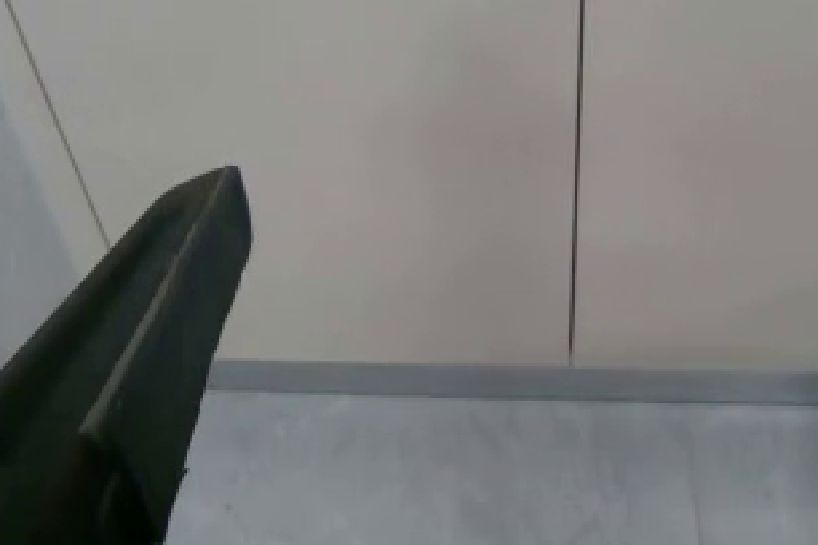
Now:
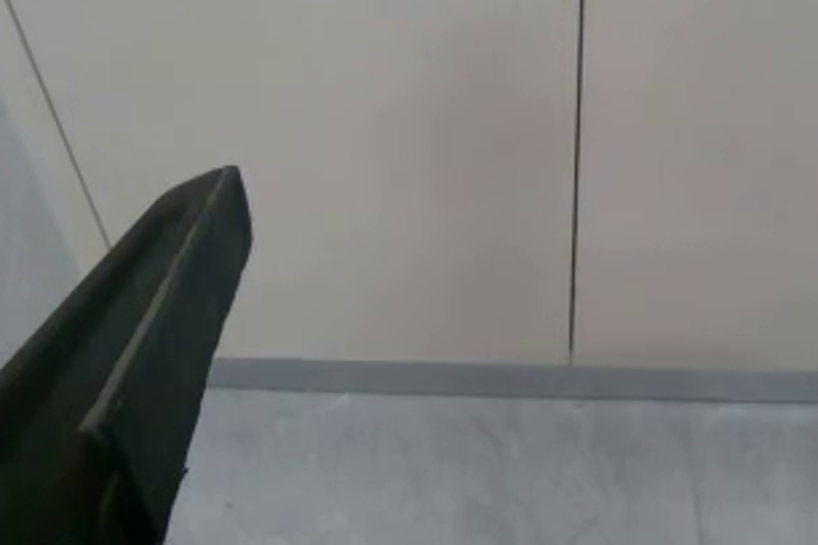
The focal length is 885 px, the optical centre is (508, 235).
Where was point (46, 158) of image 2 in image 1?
[46, 160]
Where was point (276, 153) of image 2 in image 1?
[272, 153]
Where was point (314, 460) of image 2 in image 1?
[313, 462]
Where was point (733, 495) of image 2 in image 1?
[734, 497]
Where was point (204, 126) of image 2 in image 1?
[204, 128]
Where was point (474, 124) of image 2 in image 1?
[474, 125]
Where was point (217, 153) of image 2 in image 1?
[216, 153]
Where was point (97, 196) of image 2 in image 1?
[96, 197]
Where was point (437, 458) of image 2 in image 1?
[436, 459]
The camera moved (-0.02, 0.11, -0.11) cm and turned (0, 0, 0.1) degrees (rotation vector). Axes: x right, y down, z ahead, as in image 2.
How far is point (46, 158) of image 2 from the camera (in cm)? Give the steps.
Match in image 1: (46, 160)
Lens distortion: small
Without the rotation = (46, 160) rotated by (0, 0, -0.1) degrees = (46, 161)
Shift in y = 161 − 158 = 3 px, too small to triangulate
Estimated depth ≈ 69.6 cm
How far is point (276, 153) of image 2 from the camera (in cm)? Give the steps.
Match in image 1: (272, 153)
Lens distortion: small
Without the rotation = (272, 153) rotated by (0, 0, -0.1) degrees = (272, 153)
Shift in x = 272 − 276 = -4 px, too small to triangulate
Estimated depth ≈ 68.5 cm
